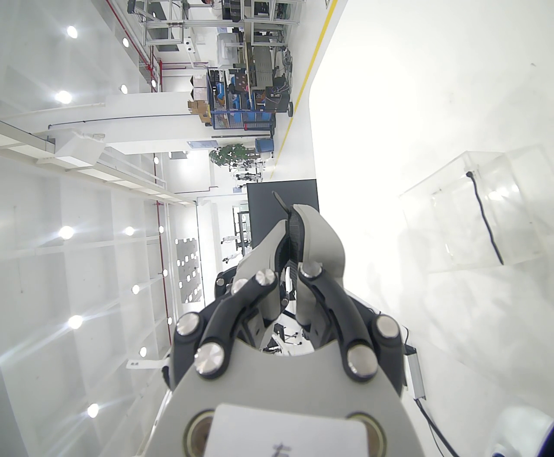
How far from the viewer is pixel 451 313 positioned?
0.23 metres

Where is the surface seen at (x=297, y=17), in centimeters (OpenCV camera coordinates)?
(18.8, -288.6, 278.3)

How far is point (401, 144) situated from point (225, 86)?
15.810ft

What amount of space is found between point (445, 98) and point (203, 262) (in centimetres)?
693.7

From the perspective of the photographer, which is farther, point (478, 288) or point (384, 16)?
point (384, 16)

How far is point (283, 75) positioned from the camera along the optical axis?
3.60m

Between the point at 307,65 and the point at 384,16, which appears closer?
the point at 384,16

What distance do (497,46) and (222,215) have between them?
22.243 feet

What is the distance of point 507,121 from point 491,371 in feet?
0.77

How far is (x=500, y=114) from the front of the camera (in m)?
0.17

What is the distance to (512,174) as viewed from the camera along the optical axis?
164mm

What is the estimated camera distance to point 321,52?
212.5 centimetres

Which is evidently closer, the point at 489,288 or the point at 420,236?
the point at 489,288

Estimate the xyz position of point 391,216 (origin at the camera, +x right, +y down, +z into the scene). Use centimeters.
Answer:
(17.0, -0.5, 32.7)

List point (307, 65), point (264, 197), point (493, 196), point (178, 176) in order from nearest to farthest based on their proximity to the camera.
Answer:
point (493, 196)
point (264, 197)
point (307, 65)
point (178, 176)

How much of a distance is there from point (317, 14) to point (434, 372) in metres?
3.31

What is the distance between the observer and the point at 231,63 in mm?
3564

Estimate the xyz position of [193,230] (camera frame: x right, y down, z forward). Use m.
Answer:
(-2.830, 0.332, 6.447)

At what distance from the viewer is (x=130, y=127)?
408.1 cm

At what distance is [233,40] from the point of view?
3.51 meters

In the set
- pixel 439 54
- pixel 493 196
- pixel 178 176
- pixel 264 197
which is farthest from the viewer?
pixel 178 176

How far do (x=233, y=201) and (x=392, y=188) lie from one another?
661.0cm

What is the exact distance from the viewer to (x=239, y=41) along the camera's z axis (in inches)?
138.49
